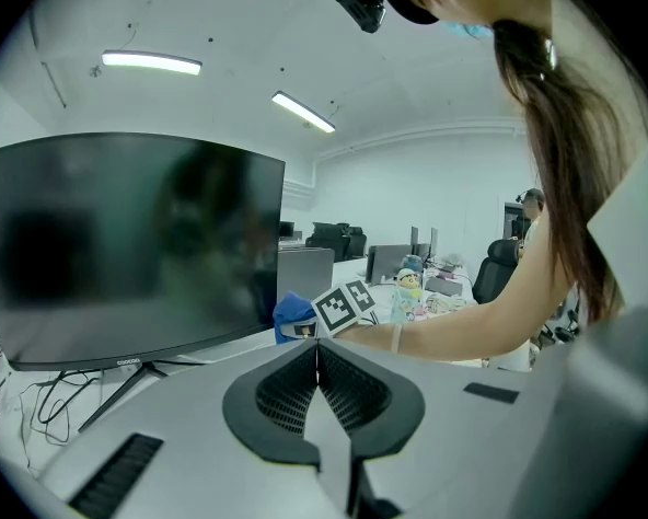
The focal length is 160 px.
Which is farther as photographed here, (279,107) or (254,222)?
(279,107)

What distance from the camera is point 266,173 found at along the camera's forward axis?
0.903ft

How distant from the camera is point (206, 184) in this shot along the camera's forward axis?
0.208 metres

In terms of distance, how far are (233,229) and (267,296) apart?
6.08 inches

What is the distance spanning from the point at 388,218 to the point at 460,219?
1.214 meters

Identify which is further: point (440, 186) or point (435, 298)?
point (440, 186)

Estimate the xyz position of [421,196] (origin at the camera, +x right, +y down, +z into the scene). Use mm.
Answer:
(1656, -1056, 2488)

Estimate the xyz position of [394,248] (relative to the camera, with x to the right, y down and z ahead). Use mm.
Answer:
(488, -79, 1101)

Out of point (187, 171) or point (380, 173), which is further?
point (380, 173)

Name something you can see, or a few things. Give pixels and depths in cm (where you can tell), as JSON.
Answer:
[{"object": "cloth", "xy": [296, 314], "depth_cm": 31.9}, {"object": "dark screen", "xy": [120, 245]}]

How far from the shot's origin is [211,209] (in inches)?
8.80

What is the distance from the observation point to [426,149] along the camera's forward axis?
2293mm

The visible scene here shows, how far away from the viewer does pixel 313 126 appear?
102.29 inches

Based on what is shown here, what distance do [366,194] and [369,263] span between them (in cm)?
258.9

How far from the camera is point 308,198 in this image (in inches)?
156.82

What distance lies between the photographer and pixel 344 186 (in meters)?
3.373

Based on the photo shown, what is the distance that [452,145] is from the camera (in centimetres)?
200.1

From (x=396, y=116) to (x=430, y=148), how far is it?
36.13 inches
